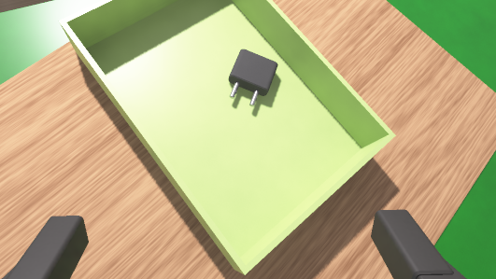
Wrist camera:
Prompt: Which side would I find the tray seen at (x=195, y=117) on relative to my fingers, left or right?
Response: Left

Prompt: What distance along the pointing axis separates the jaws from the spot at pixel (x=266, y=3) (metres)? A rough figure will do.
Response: 0.24 m

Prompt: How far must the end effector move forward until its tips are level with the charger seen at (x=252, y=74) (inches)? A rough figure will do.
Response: 8 in

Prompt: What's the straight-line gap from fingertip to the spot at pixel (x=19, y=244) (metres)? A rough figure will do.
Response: 0.22 m

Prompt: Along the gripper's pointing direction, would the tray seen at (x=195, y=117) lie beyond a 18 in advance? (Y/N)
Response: N

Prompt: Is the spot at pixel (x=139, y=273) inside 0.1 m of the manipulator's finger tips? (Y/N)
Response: N

